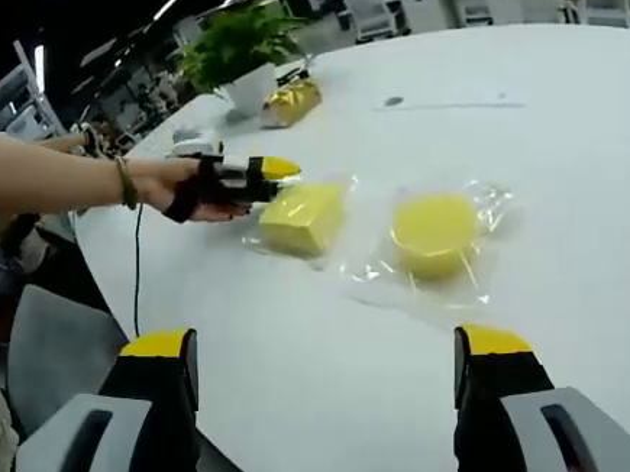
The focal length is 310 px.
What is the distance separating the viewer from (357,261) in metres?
0.316

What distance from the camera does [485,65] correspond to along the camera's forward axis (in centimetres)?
50.6

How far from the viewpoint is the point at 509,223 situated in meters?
0.258

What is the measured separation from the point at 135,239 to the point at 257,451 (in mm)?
551

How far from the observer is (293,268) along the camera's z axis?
348 mm

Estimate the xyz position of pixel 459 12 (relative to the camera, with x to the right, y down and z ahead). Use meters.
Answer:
(1.420, -2.143, 2.143)

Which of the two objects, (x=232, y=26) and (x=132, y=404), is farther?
(x=232, y=26)

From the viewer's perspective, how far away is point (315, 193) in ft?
1.180

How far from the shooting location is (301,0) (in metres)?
4.181

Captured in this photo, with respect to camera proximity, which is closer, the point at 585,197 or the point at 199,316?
the point at 585,197

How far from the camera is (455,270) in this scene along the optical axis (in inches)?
9.90

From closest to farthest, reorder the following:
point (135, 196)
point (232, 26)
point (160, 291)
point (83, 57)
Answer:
point (135, 196), point (160, 291), point (232, 26), point (83, 57)

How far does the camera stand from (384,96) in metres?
0.580

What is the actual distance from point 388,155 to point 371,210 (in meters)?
0.114

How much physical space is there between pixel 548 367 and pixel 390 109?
500 millimetres

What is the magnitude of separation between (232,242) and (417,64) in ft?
2.008

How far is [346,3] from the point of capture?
2775 millimetres

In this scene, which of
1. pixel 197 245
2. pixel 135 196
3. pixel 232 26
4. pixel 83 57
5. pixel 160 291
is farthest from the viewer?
pixel 83 57

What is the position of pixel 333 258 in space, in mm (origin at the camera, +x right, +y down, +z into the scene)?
(20, 25, 332)

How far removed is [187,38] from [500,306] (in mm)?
5966

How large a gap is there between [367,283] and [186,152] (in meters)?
0.296

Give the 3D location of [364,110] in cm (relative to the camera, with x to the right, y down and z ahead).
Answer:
(9.8, -24.8, 56.6)

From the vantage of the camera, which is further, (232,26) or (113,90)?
(113,90)
